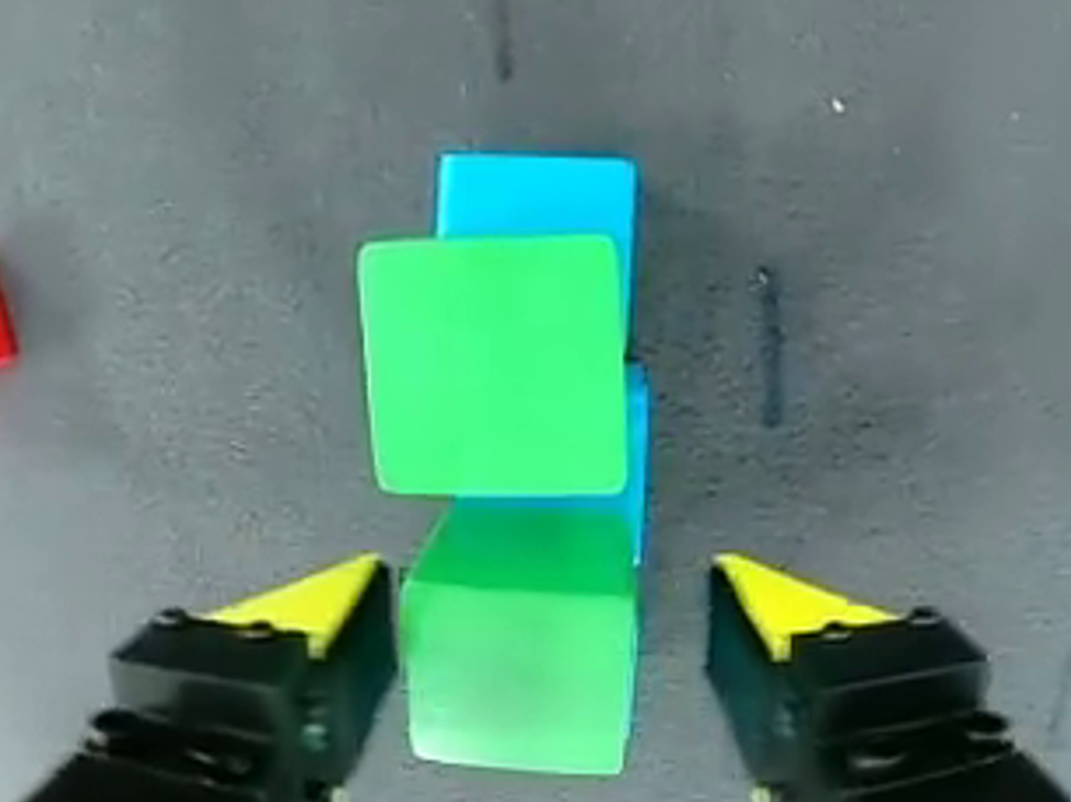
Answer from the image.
Operator: Any idea how wide the green cube at <495, 334> is?
Robot: 29 mm.
